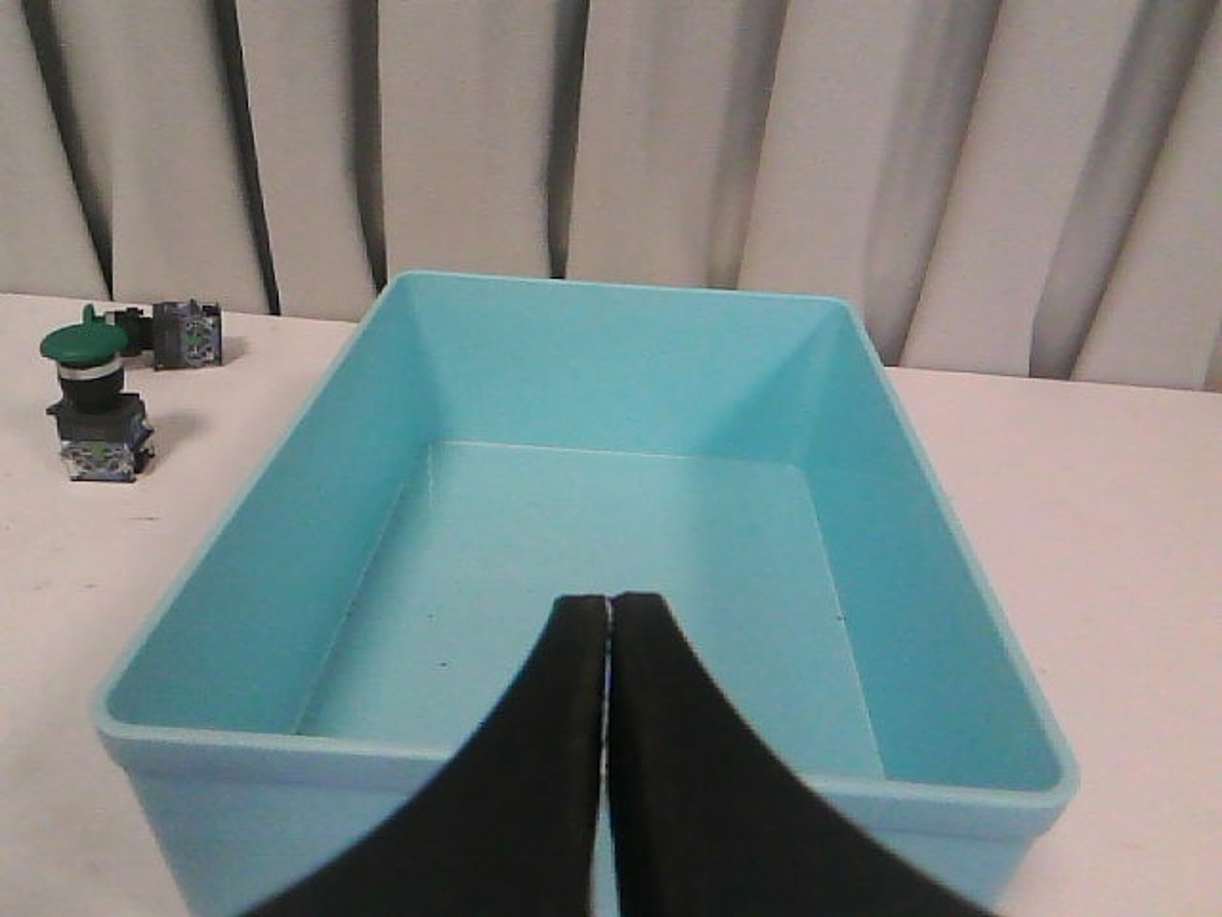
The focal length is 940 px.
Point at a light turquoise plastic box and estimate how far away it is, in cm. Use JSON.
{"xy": [516, 444], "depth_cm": 52.8}
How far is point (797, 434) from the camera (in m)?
0.517
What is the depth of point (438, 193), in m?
0.612
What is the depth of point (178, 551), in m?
0.442
